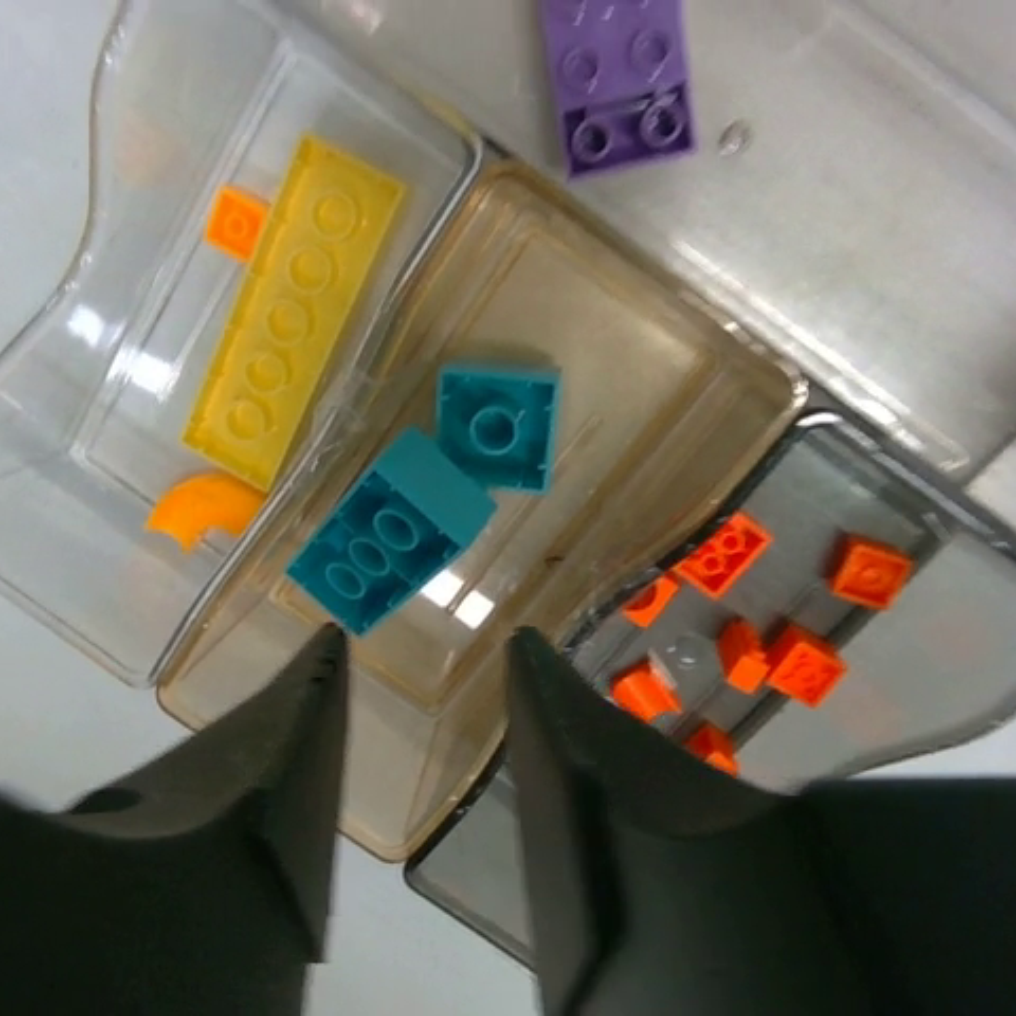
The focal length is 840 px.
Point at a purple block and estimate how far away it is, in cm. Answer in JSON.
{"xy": [612, 51], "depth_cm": 19.1}
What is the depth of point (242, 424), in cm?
24.5
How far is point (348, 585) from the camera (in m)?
0.241
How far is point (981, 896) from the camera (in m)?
0.031
